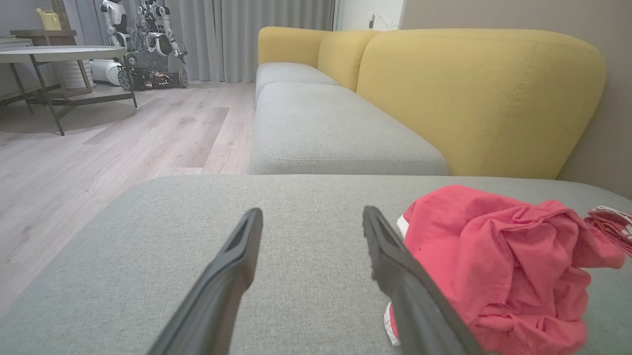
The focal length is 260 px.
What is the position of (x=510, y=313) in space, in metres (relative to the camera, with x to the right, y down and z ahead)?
(0.168, 0.117, 0.210)

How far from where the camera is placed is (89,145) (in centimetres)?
139.5

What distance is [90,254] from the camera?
0.938 feet

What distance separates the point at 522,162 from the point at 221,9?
3.63m

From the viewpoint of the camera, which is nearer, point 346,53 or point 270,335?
point 270,335

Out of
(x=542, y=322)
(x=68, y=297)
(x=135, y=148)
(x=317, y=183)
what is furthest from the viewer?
(x=135, y=148)

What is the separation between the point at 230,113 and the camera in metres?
2.19

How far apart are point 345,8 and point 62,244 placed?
315.7 centimetres

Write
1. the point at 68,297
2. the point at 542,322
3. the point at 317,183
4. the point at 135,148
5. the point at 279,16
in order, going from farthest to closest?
the point at 279,16 > the point at 135,148 > the point at 317,183 > the point at 68,297 > the point at 542,322

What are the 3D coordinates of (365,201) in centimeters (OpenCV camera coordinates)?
(7.9, 3.8, 40.9)

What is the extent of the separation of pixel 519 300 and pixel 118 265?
1.327ft

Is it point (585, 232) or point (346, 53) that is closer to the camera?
point (585, 232)

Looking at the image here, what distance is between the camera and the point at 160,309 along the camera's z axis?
227 millimetres

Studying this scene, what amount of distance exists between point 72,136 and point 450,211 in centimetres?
206.4

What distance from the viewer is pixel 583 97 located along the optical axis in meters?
0.63

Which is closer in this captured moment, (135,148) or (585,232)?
(585,232)

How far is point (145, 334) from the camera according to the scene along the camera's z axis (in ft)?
0.68

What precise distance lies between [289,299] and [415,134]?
775 millimetres

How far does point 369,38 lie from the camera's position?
1.57 m

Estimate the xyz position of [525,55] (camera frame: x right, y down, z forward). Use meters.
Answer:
(0.497, -0.290, 0.612)

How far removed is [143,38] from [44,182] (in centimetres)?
249.0

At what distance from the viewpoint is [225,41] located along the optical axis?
3343 mm

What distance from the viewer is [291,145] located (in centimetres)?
69.1
